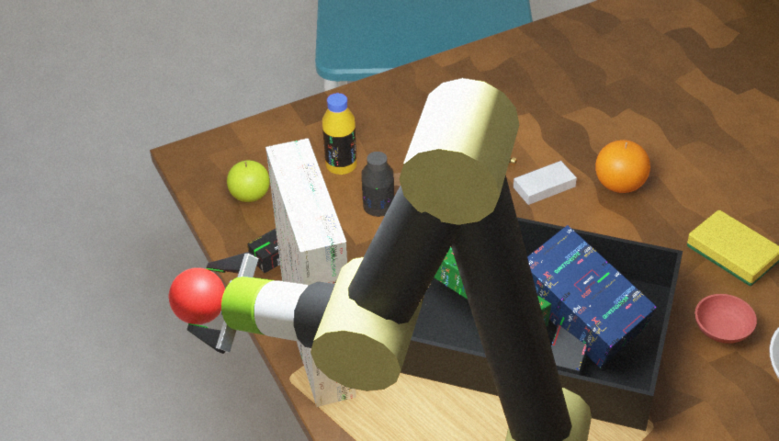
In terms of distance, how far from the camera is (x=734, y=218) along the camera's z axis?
6.139 ft

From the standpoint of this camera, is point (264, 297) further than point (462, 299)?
No

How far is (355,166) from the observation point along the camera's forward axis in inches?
77.33

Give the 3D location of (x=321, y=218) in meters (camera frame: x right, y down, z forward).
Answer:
(-0.080, -0.003, 1.463)

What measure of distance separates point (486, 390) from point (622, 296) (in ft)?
0.716

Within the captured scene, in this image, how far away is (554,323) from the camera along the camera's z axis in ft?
5.515

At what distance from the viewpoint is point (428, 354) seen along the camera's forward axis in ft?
5.342

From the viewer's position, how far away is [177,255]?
2.710 metres

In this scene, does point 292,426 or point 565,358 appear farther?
point 292,426

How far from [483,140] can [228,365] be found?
1.503 meters

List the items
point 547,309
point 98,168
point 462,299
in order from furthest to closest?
point 98,168, point 462,299, point 547,309

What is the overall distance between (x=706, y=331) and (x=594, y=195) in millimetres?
318

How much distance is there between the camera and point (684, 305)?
1751mm

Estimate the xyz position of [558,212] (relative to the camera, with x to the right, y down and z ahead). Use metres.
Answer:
(0.256, -0.012, 1.887)

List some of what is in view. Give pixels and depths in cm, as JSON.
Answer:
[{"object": "bowl", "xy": [725, 318], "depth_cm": 172.8}, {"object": "sponge", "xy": [734, 247], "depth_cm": 179.2}]

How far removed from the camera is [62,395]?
2.448 m

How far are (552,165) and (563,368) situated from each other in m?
0.415

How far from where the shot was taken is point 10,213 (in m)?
2.814
